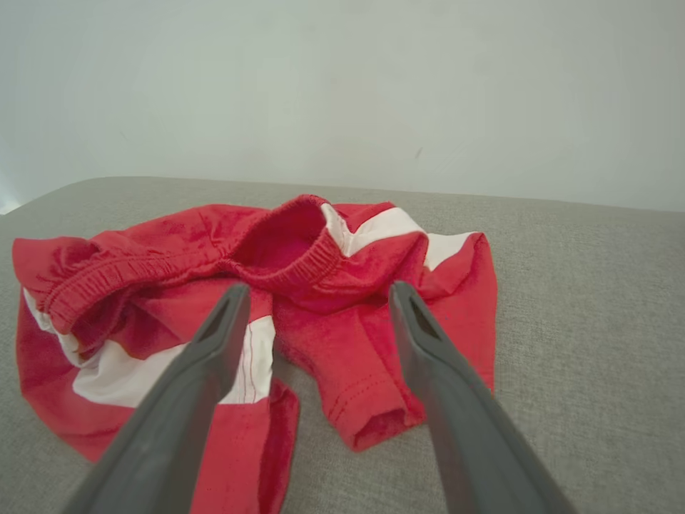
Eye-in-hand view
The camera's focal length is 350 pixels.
the surface at (x=68, y=163) z-depth: 30.9 in
the surface at (x=467, y=131) depth from viewpoint: 18.9 in
the surface at (x=604, y=306) depth estimate: 8.3 in
